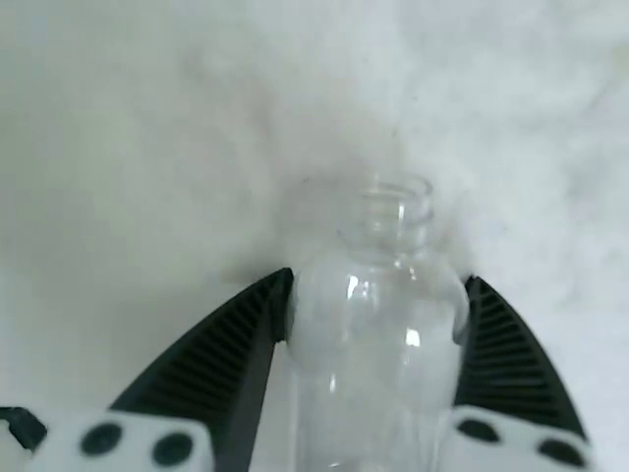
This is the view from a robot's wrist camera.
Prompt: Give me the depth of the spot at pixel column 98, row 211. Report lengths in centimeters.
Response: 12

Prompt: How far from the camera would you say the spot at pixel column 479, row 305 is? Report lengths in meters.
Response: 0.11

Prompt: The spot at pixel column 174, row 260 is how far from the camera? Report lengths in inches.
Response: 5

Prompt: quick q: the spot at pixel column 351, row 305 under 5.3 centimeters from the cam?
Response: no

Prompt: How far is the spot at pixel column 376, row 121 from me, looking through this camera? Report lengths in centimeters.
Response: 11

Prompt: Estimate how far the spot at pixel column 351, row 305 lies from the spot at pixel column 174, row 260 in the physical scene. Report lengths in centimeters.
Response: 5

